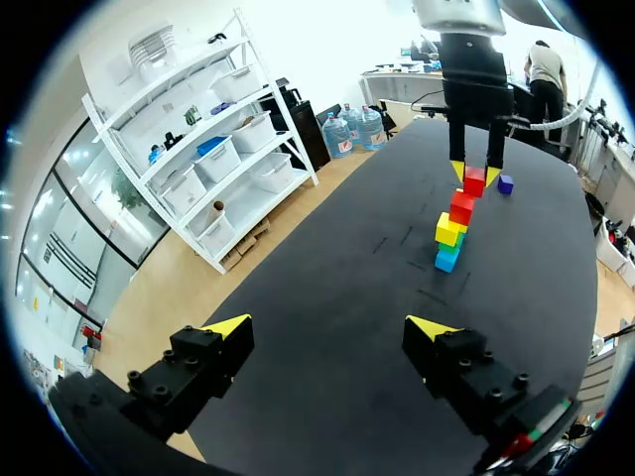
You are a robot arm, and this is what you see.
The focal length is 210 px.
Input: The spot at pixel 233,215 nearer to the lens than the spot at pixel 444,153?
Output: no
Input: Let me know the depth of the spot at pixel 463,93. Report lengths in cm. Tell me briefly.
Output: 13.3 centimetres from the camera.
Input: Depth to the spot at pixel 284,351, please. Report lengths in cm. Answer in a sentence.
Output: I'd say 28.6 centimetres.
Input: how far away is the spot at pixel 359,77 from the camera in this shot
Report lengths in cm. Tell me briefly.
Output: About 195.7 centimetres from the camera.
